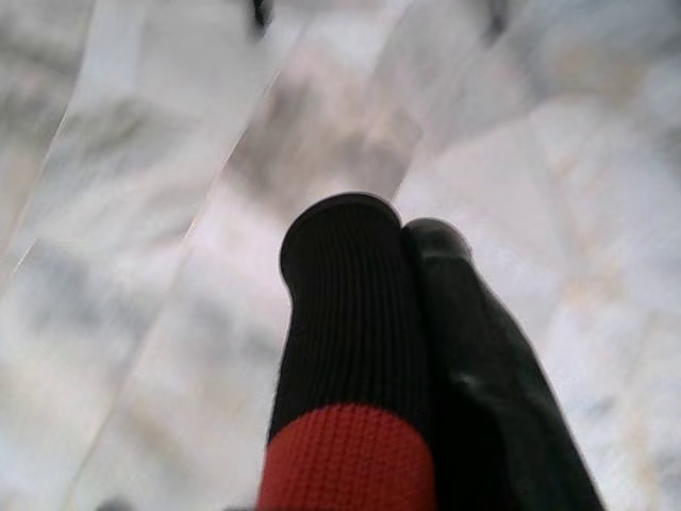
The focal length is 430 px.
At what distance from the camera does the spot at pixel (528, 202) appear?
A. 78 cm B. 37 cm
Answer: A. 78 cm
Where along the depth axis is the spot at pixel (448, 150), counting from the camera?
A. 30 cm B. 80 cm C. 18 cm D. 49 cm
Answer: B. 80 cm
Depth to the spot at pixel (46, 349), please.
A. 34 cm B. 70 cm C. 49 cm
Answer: B. 70 cm
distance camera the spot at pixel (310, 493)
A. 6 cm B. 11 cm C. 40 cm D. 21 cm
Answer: B. 11 cm
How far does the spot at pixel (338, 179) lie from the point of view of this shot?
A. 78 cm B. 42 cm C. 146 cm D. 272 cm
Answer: A. 78 cm
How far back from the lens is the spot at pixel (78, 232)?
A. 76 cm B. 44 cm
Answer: A. 76 cm
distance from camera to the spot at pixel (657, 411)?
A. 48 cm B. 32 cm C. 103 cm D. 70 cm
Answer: D. 70 cm
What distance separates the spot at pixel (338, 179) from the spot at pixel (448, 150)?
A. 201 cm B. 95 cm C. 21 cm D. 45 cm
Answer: C. 21 cm
